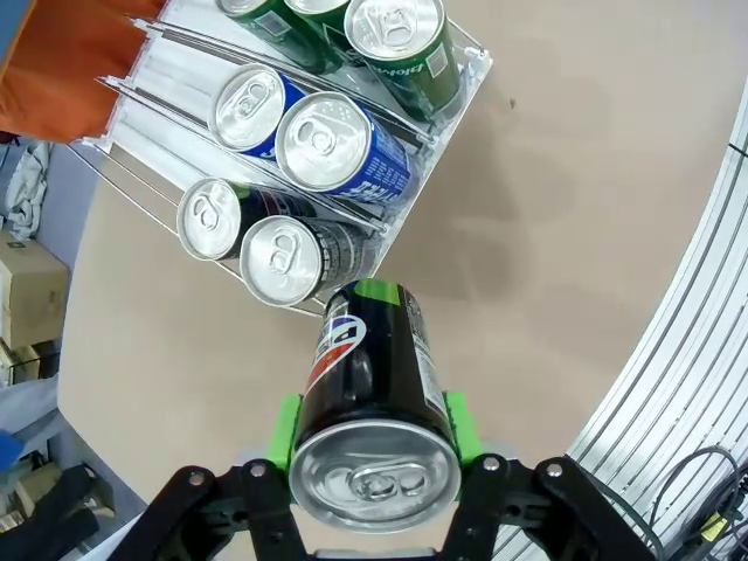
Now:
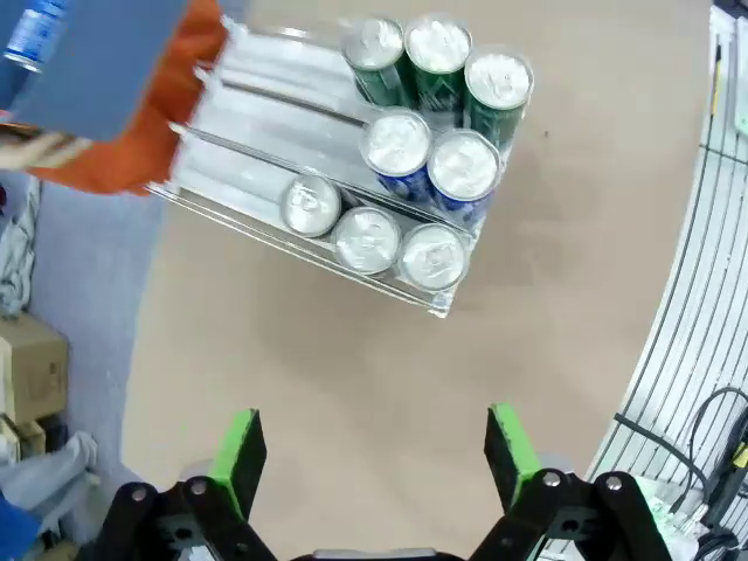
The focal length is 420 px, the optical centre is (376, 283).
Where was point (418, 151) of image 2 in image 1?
[272, 119]
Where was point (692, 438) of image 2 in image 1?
[659, 497]
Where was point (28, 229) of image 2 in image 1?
[42, 159]
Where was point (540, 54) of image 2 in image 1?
[520, 2]
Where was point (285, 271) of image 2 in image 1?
hidden
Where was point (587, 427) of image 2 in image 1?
hidden
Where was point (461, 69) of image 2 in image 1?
[343, 7]
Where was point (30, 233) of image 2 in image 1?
[44, 163]
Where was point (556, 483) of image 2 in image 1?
on the gripper
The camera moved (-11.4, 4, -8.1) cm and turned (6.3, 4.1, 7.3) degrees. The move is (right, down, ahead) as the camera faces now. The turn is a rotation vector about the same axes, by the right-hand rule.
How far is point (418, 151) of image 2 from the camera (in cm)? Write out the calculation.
In image 1: (272, 119)
Lens distortion: too large to triangulate
Estimated depth ≈ 29.3 cm
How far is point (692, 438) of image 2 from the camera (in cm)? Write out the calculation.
In image 1: (659, 497)
Lens distortion: too large to triangulate
Estimated depth ≈ 49.2 cm
